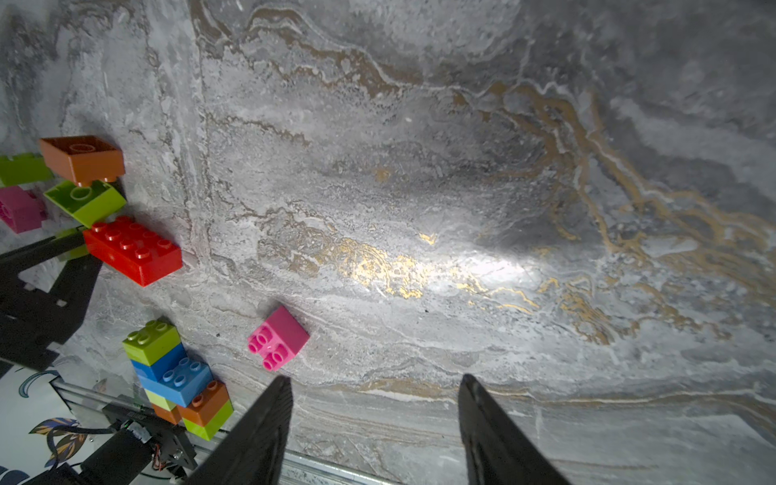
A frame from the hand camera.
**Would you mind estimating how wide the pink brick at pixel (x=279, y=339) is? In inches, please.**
1.4

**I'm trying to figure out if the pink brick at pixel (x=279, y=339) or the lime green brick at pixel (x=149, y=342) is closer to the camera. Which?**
pink brick

